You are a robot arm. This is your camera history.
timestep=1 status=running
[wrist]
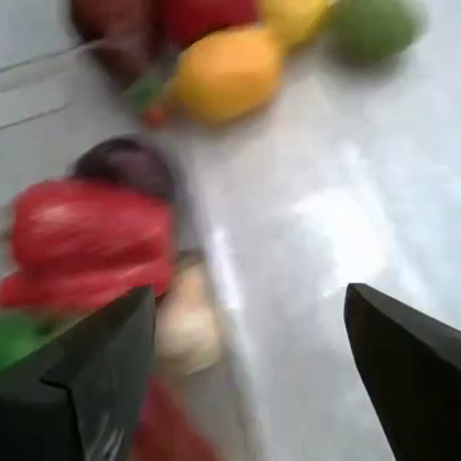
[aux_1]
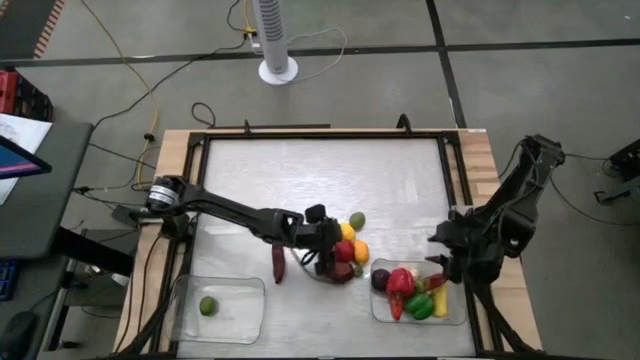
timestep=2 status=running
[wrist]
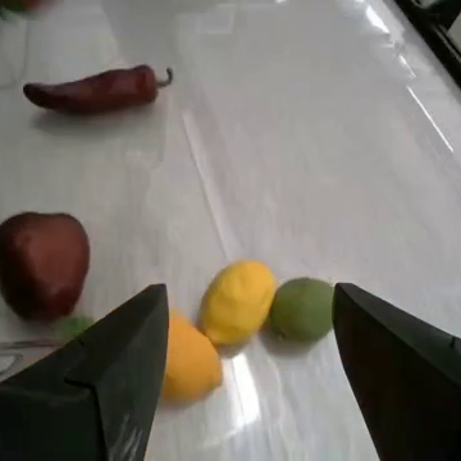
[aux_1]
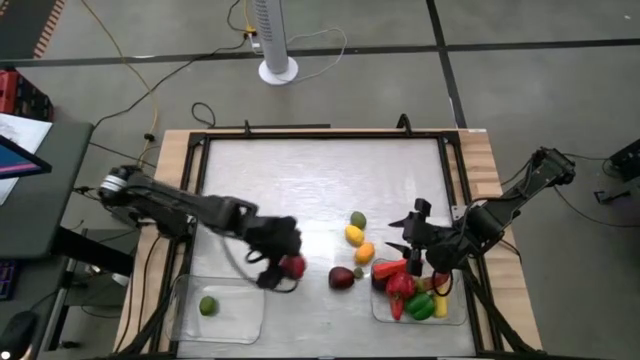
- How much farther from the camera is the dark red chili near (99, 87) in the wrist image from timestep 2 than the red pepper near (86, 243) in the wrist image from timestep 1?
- 0.214 m
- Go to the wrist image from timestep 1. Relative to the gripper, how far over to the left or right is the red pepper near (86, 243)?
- left by 0.070 m
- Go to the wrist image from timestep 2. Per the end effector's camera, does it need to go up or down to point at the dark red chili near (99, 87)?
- up
